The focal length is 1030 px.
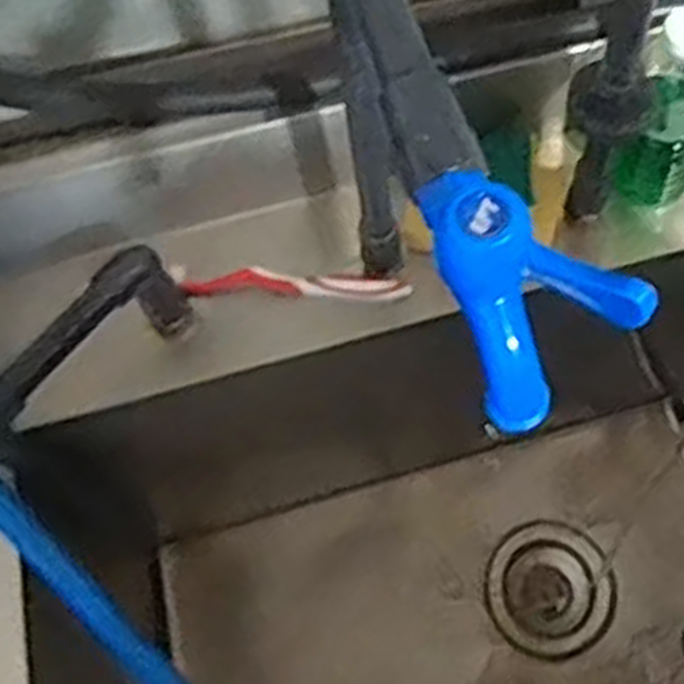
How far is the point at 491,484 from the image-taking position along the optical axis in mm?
995

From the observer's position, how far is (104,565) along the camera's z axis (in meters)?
0.97

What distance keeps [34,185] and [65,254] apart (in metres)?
0.11

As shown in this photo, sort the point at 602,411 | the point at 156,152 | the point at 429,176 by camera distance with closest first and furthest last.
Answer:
the point at 429,176, the point at 156,152, the point at 602,411

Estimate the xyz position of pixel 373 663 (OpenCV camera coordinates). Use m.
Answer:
(0.033, 0.288, 1.002)

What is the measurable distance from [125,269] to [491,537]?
490 millimetres

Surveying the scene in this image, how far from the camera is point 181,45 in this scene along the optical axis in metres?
0.77

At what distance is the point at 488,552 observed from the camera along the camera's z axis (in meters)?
0.98

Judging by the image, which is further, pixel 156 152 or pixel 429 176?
pixel 156 152

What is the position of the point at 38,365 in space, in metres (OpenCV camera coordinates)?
(-0.174, 0.011, 0.629)

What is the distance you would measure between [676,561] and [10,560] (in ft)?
1.96

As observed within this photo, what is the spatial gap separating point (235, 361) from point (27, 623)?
0.655ft

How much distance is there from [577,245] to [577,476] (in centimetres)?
34.1

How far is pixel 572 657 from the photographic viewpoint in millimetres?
934

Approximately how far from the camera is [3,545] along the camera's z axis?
2.194 feet

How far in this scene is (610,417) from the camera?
3.334 ft

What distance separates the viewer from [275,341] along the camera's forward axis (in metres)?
0.74

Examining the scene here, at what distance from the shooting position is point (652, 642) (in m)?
0.93

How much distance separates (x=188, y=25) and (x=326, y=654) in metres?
0.59

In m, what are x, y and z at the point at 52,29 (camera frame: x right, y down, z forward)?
(-0.205, -0.222, 0.728)

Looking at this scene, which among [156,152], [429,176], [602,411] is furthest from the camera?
[602,411]
